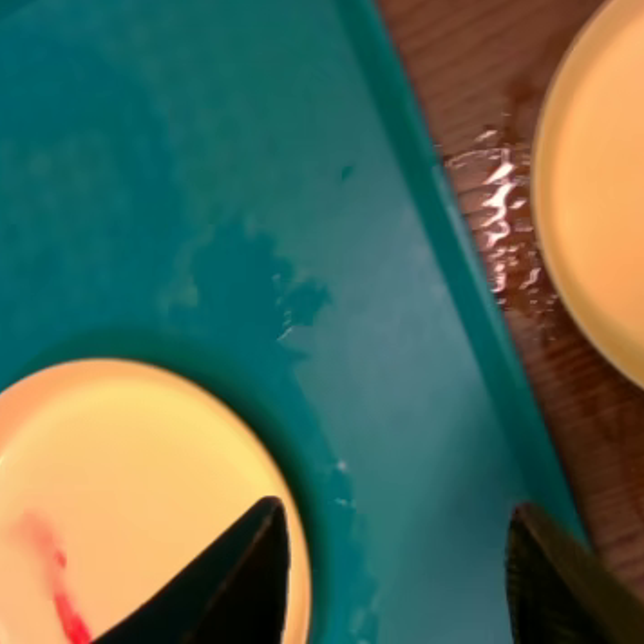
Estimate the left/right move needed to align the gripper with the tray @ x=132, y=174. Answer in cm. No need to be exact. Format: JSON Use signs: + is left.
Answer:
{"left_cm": 13}
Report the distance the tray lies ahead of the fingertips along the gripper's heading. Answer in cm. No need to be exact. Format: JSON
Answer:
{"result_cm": 21}
